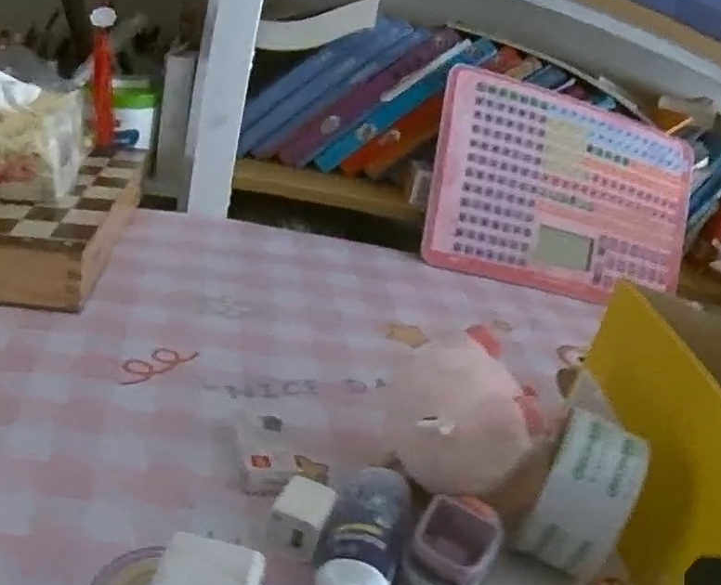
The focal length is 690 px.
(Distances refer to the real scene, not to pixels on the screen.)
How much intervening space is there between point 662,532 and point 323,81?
22.50 inches

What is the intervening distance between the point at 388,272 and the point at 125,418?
1.119 feet

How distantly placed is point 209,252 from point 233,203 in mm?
146

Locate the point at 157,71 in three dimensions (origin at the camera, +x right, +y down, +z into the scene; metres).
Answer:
(-0.223, -0.261, 0.747)

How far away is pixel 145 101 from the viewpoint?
707 millimetres

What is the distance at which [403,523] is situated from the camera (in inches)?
12.27

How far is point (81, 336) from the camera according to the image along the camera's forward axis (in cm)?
44.5

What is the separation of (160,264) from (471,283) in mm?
306

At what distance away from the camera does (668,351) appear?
382mm

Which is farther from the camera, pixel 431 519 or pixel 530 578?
pixel 530 578

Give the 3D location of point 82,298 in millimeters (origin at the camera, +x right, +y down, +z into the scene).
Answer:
(-195, -1, 466)

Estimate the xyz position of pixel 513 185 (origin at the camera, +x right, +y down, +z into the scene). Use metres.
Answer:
(0.161, -0.118, 0.724)

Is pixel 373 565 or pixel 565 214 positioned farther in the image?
pixel 565 214

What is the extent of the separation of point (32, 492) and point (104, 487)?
0.038m

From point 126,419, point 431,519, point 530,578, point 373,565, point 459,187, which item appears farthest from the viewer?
point 459,187

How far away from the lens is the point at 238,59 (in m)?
0.631

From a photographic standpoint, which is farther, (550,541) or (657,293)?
(657,293)

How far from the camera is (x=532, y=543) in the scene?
12.78 inches

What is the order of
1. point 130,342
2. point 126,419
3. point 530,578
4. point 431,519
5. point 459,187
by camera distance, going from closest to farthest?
point 431,519 < point 530,578 < point 126,419 < point 130,342 < point 459,187

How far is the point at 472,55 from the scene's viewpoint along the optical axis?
0.740 meters

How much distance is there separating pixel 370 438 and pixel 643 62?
754 mm

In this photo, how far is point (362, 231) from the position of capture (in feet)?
2.550

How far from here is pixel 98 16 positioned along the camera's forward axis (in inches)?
24.16
